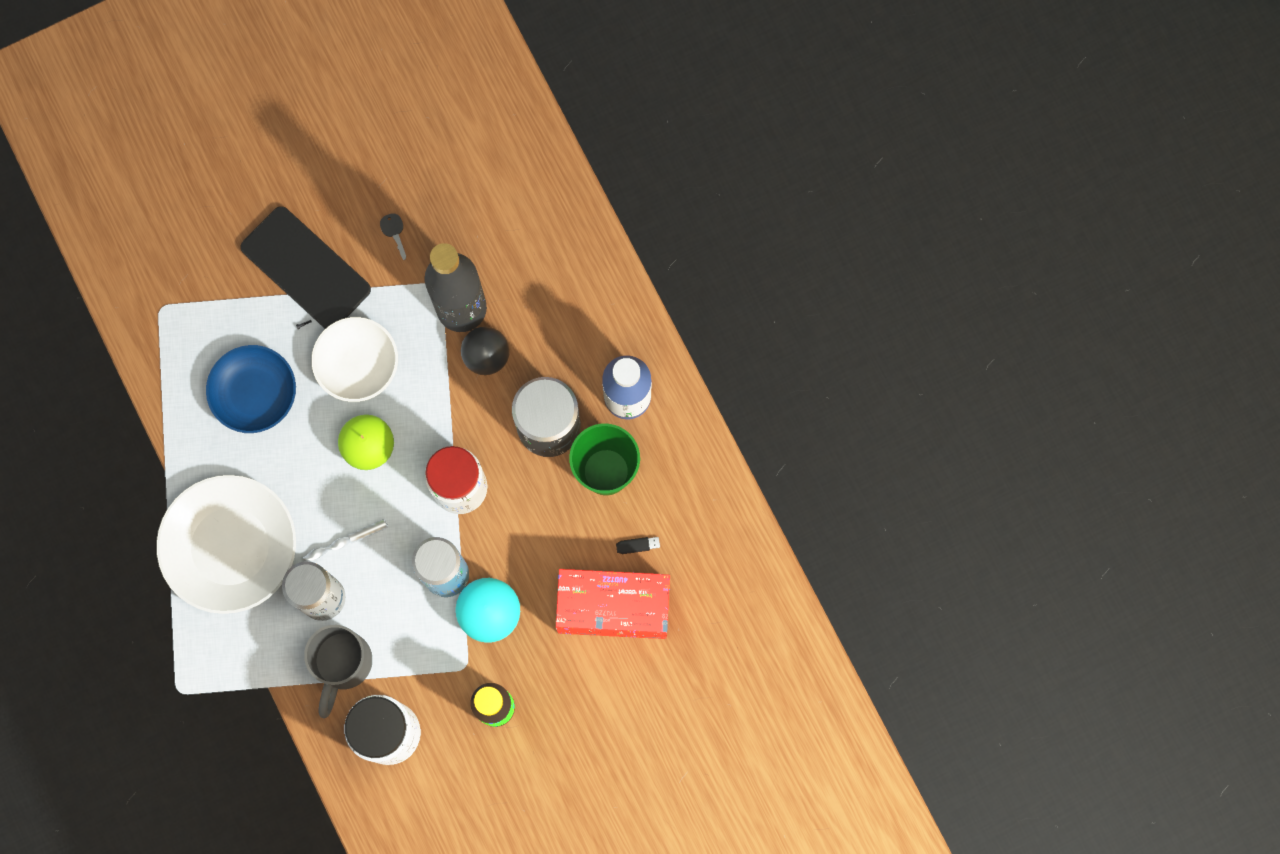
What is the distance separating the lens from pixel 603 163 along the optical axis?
131.68 inches

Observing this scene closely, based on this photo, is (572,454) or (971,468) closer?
(572,454)

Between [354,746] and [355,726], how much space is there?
0.070ft

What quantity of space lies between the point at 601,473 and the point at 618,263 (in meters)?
0.253

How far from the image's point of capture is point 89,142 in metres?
2.645

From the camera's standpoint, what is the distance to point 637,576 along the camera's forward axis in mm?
2470

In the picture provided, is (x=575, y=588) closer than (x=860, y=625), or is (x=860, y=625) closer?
(x=575, y=588)

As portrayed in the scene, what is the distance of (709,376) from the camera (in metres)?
3.284

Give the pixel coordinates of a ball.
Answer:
[485, 350]

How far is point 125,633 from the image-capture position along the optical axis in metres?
3.216

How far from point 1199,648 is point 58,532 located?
5.493 ft

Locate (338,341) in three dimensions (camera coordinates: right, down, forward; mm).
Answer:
(-353, -100, 2589)

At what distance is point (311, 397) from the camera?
2.586 m

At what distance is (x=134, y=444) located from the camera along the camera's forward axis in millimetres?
3267

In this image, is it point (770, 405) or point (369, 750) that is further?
point (770, 405)

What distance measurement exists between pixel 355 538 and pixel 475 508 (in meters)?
0.142

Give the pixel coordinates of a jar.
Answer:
(456, 480)

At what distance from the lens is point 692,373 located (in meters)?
2.592

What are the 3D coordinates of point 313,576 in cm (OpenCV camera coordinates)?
(-35.6, 16.3, 241.3)
